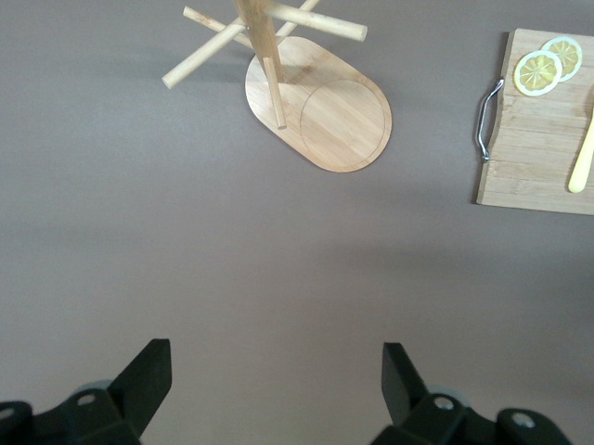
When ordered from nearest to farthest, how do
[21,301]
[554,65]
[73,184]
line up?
[554,65]
[73,184]
[21,301]

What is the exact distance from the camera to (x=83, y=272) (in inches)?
21.94

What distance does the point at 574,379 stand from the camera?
0.60 metres

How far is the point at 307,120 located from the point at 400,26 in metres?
0.18

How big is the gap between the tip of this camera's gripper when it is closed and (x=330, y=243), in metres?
0.39

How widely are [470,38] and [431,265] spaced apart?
33.0 cm

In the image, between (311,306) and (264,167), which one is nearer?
(264,167)

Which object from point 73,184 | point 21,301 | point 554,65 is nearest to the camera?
point 554,65

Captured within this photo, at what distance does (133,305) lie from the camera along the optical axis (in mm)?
569

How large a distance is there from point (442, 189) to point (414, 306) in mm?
188

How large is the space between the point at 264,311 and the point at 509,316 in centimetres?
39.4

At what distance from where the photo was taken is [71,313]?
57.1 centimetres

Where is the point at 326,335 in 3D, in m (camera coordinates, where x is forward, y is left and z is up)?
(0.581, -0.042, -0.176)

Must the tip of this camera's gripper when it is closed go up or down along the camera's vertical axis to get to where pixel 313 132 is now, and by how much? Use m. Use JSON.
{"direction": "up", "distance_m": 0.196}

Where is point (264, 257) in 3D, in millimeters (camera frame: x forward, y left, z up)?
(554, 54, -47)

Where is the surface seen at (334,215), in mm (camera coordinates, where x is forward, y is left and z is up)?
(542, -52, 16)

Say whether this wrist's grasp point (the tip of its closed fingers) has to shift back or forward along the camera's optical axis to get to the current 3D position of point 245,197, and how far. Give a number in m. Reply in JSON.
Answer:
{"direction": "forward", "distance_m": 0.372}

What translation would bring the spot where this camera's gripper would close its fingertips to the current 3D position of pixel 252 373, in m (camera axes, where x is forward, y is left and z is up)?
(0.429, 0.067, -0.181)

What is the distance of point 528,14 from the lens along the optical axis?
0.49m

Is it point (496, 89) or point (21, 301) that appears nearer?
point (496, 89)

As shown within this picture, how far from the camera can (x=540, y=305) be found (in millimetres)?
572

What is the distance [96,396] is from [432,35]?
1.820ft

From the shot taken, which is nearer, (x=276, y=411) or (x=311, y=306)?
(x=311, y=306)

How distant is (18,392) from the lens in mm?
598

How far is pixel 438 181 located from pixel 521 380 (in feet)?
1.22

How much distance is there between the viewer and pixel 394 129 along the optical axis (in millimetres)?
517

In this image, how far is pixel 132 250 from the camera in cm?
55.1
